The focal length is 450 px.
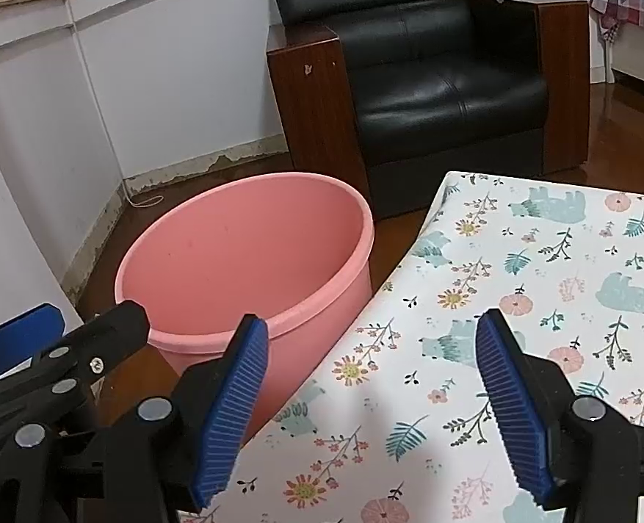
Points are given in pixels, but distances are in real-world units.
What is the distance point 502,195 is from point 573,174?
3.592ft

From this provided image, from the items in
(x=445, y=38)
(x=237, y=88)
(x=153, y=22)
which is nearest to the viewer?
(x=445, y=38)

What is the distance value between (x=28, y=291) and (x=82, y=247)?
2.217ft

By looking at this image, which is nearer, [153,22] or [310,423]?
[310,423]

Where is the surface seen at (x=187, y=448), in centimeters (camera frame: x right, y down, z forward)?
(-2.4, 3.3, 7.3)

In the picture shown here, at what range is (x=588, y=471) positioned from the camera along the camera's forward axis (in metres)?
0.058

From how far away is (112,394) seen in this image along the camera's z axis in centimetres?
97.3

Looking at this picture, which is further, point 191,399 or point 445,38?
point 445,38

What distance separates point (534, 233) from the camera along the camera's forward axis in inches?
13.42

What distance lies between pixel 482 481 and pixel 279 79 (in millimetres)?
1004

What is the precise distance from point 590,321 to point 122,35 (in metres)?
1.879

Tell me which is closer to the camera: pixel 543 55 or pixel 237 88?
pixel 543 55

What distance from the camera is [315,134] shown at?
1110 millimetres

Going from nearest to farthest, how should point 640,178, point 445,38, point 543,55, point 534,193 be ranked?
point 534,193, point 543,55, point 640,178, point 445,38

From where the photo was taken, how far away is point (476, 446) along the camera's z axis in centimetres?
22.0

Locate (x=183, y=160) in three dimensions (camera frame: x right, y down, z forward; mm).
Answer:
(-621, -433, 1916)

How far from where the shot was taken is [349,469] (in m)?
0.228

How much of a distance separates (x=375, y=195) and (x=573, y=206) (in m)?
0.903

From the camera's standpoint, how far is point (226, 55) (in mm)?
1663

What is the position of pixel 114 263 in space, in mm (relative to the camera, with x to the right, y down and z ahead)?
(-731, 24, 1474)

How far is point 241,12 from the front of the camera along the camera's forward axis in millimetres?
1564

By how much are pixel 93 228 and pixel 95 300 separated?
1.259 ft

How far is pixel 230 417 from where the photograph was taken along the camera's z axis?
88mm
